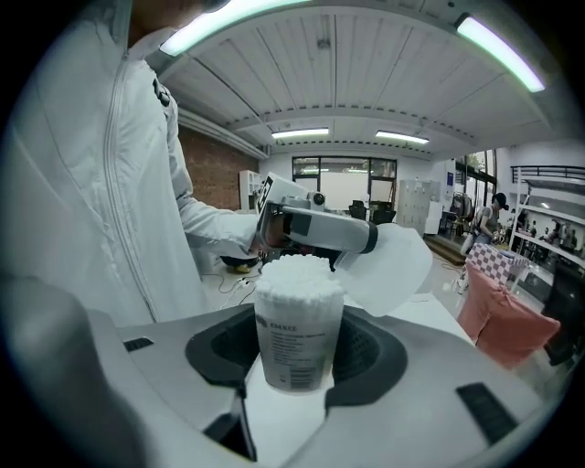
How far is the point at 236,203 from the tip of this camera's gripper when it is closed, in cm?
418.8

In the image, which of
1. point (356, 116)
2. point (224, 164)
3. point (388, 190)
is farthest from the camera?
point (388, 190)

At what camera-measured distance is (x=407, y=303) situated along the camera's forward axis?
40.0cm

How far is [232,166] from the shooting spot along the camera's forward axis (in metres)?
3.460

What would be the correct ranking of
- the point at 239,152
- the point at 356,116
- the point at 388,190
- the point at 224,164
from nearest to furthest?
1. the point at 356,116
2. the point at 224,164
3. the point at 239,152
4. the point at 388,190

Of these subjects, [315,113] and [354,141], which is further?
[354,141]

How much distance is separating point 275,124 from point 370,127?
7.977 feet

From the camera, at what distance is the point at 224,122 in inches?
100.92

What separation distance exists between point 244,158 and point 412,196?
5482 mm

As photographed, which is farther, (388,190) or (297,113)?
(388,190)

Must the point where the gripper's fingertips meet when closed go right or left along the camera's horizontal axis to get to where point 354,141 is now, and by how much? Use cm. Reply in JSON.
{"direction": "right", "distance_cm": 187.7}

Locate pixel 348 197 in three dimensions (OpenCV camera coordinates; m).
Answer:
(1.924, -1.419, 4.787)

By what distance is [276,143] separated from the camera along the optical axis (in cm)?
432.8

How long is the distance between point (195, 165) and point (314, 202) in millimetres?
3284

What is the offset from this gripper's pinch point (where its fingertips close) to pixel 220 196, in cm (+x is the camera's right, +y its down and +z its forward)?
(-188.5, -105.6, 307.3)

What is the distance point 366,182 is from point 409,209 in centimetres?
174.1

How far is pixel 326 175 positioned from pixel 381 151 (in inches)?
82.06

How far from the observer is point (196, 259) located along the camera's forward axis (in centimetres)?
200.5

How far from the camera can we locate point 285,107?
7.339ft

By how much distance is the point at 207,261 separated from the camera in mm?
2099

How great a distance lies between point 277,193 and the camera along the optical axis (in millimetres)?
185

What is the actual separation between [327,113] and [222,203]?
3157 mm

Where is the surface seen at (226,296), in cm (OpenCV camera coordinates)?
(-92.4, 79.5, 164.9)

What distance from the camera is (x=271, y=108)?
225.3 centimetres

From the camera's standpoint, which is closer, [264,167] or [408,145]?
[408,145]

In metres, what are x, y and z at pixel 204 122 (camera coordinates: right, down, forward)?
(-1.630, -2.045, 1.781)
